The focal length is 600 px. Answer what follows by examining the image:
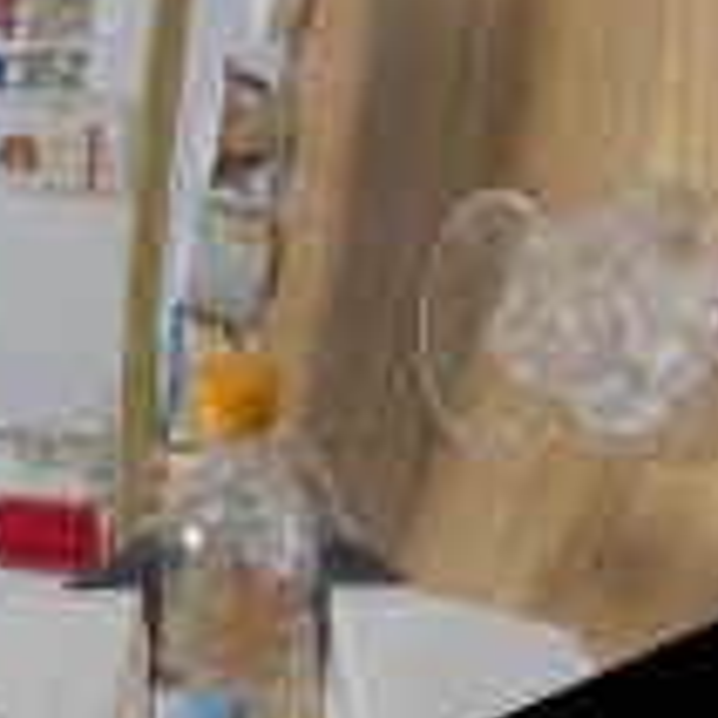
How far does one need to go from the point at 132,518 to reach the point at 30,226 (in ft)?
6.327

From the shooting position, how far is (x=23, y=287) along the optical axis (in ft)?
6.080

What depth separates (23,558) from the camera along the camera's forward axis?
233 mm

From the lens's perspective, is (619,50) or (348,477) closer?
(619,50)

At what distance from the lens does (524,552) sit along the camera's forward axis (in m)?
0.237

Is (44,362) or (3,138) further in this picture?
(44,362)

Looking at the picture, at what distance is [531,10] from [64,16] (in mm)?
1872

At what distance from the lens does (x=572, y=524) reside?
0.696ft

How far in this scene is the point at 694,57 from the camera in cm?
14.8

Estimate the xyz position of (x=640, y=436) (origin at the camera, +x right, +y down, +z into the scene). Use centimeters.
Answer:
(7.2, 2.2, 13.6)

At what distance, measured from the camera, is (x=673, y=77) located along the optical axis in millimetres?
158

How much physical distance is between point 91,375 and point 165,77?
2006 millimetres

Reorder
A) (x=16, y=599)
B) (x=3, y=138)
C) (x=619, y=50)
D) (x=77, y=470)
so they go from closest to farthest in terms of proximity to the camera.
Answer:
1. (x=3, y=138)
2. (x=619, y=50)
3. (x=16, y=599)
4. (x=77, y=470)

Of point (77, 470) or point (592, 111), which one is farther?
point (77, 470)

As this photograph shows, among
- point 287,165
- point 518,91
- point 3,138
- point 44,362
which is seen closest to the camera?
point 3,138

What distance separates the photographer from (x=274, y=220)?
626 mm

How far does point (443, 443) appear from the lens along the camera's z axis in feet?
1.000

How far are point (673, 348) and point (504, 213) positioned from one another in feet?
0.186

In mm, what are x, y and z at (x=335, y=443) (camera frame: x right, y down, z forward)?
(-16, 65, 448)

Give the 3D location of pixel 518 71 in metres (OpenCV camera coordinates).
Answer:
(0.077, -0.123, 0.237)

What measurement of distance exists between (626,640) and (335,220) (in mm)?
375

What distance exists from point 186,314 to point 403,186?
0.347 meters

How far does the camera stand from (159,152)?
16.0 centimetres
